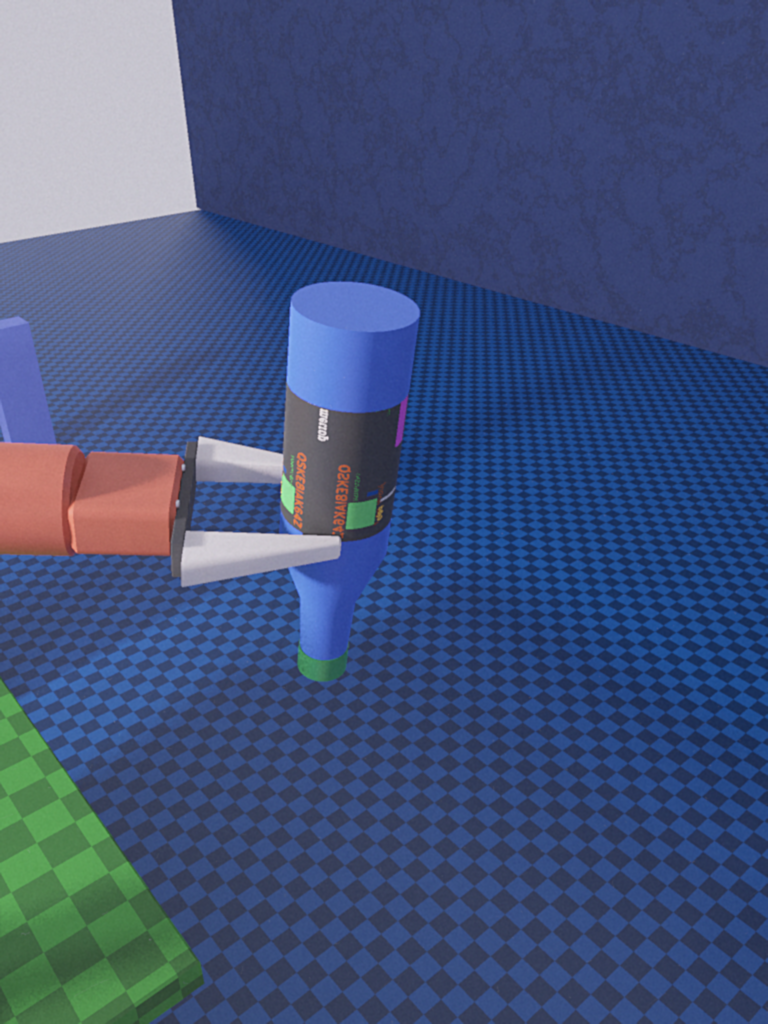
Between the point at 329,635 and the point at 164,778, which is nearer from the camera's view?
the point at 329,635

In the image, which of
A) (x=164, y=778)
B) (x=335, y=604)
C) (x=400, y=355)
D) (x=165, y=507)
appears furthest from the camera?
(x=164, y=778)

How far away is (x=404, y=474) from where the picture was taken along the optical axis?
2541mm

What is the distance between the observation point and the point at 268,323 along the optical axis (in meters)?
3.76

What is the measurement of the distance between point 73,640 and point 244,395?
4.486ft

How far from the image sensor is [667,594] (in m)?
2.01

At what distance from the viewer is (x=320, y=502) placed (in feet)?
1.43

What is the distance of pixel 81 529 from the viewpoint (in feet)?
1.41

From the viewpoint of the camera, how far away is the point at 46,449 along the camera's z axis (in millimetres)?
440

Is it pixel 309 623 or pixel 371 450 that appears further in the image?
pixel 309 623

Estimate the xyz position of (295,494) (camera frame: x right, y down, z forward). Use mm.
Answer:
(-45, -9, 444)

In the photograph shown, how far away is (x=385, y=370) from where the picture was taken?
40.0 centimetres

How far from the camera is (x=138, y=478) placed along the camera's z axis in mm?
451

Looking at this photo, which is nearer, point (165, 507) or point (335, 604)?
point (165, 507)

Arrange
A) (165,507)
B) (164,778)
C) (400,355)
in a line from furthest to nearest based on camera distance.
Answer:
(164,778), (165,507), (400,355)

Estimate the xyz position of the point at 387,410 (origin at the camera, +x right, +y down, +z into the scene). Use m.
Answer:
(0.002, -0.048, 0.415)

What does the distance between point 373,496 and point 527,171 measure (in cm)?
364.2

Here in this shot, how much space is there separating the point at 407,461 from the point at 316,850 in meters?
1.39

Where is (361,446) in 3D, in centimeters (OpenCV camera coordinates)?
(-1.1, -3.1, 41.9)

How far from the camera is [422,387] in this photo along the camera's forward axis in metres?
3.11

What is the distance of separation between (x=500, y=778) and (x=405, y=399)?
125.3 centimetres

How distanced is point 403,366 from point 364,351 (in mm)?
25

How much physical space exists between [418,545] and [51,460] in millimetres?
1798
